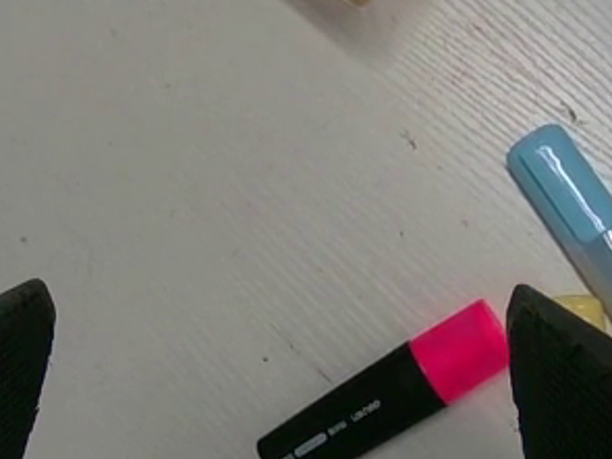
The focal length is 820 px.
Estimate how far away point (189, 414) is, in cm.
33.2
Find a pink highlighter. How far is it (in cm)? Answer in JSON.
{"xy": [432, 370], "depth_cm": 29.2}
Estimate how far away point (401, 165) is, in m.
0.32
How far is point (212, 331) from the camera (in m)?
0.33
